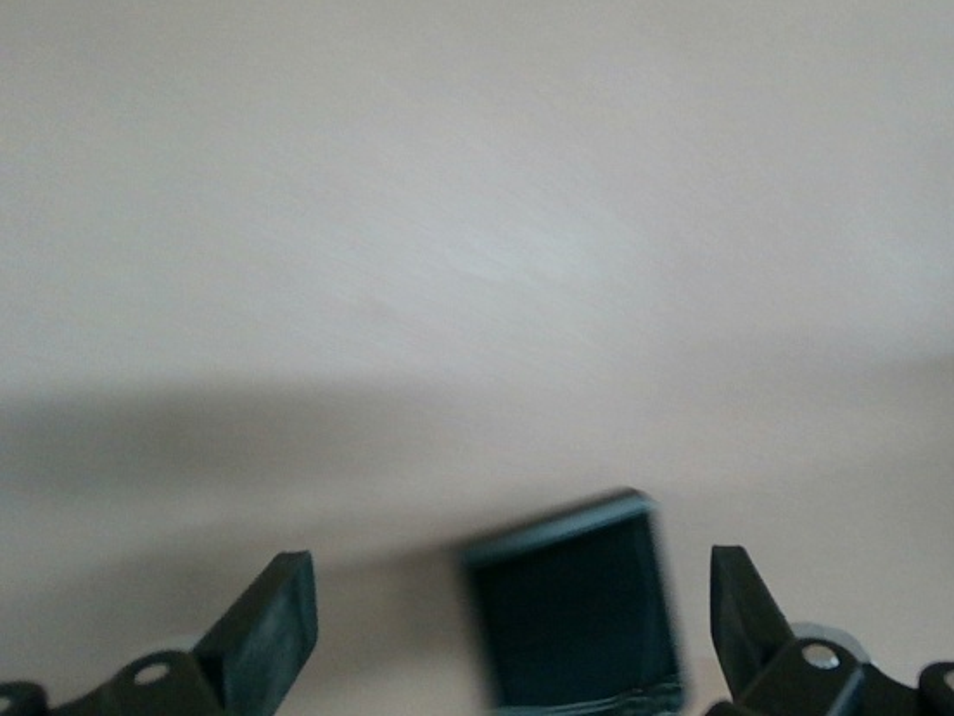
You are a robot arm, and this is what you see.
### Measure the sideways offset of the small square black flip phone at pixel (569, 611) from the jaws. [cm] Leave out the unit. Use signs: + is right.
1.4

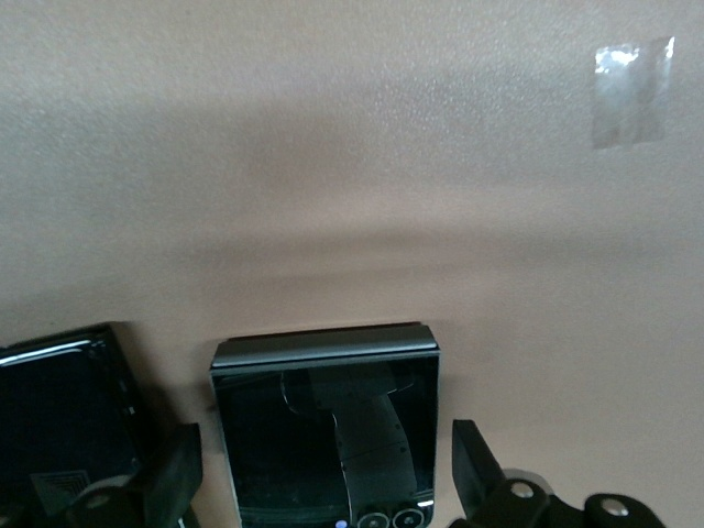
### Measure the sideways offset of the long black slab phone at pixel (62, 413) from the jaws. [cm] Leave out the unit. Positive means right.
-8.3

